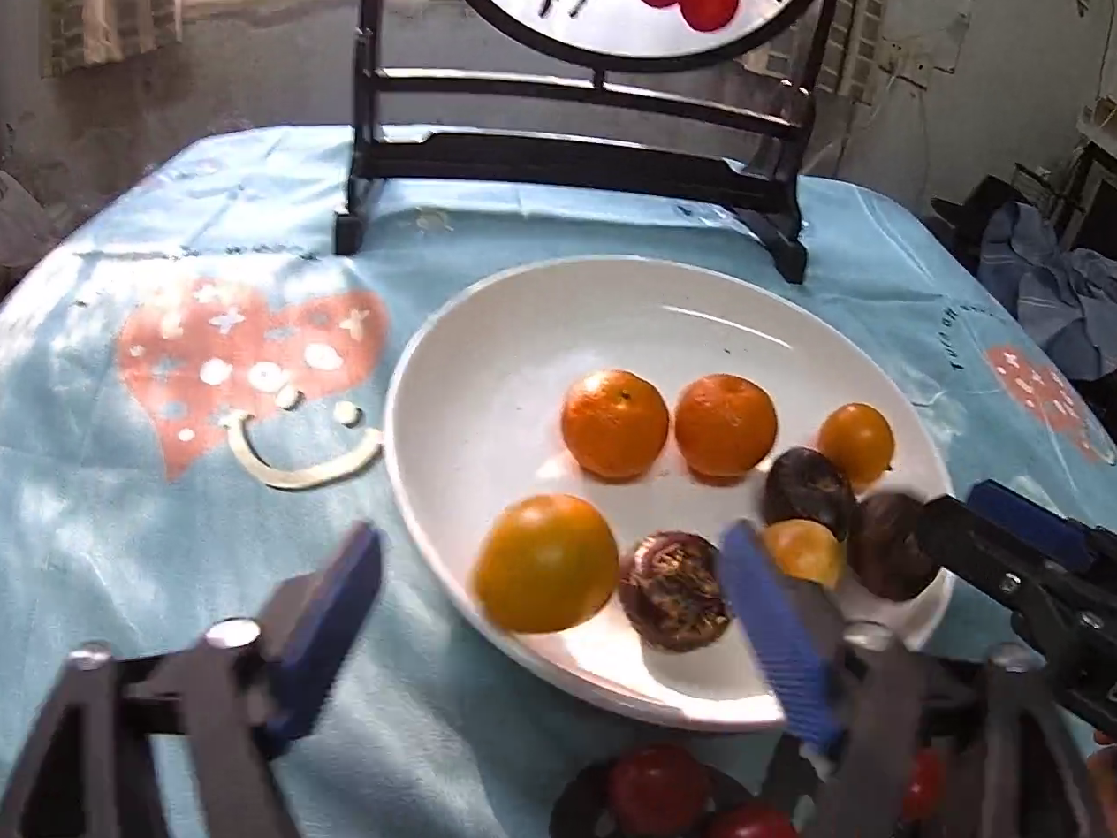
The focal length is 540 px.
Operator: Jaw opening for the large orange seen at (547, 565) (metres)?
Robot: 0.041 m
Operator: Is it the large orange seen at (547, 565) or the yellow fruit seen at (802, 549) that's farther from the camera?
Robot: The yellow fruit
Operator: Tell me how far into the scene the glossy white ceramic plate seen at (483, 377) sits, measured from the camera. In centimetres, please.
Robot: 24.9 cm
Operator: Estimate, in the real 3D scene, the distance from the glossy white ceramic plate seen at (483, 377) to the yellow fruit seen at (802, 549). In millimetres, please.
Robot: 155 mm
